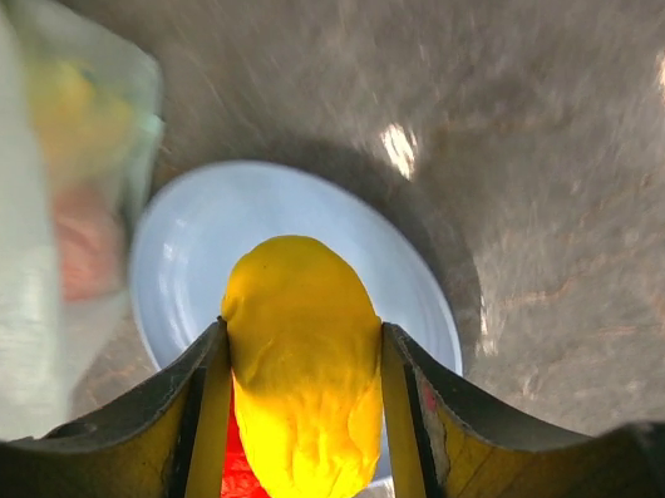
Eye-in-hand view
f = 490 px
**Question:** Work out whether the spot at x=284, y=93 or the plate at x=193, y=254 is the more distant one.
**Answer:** plate at x=193, y=254

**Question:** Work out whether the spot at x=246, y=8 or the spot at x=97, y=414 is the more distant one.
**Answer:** spot at x=246, y=8

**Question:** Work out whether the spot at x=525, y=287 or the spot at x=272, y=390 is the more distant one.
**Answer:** spot at x=525, y=287

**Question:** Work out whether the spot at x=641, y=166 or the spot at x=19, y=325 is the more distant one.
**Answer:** spot at x=641, y=166

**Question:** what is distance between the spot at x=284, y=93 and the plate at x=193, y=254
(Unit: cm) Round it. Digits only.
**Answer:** 11

